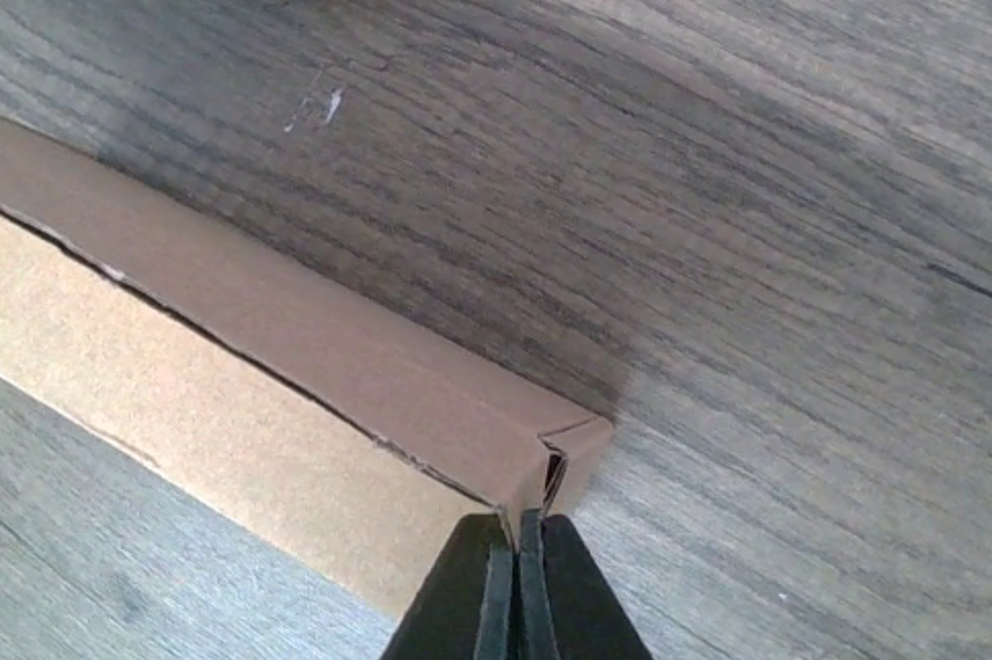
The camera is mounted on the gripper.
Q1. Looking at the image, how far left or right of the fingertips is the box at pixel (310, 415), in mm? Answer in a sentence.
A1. Measured left/right from the fingertips, the box at pixel (310, 415) sits 28 millimeters left.

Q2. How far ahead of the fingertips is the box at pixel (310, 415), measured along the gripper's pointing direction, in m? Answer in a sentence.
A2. In the gripper's forward direction, the gap from the tips to the box at pixel (310, 415) measures 0.018 meters.

